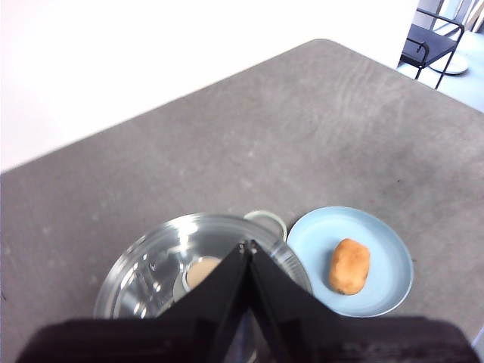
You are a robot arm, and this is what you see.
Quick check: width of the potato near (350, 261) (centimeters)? About 5.3 cm.
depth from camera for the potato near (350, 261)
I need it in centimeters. About 51.5 cm.
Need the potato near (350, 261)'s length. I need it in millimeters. About 84 mm.
